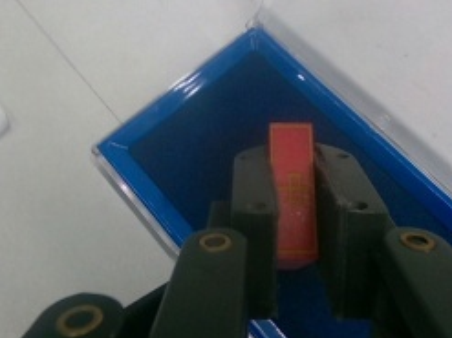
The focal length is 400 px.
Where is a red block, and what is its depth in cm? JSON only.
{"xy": [291, 143], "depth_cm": 10.0}
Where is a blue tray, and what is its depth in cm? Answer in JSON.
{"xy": [165, 156], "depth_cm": 15.0}
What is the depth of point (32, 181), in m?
0.163
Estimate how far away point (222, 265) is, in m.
0.065
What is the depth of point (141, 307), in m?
0.066
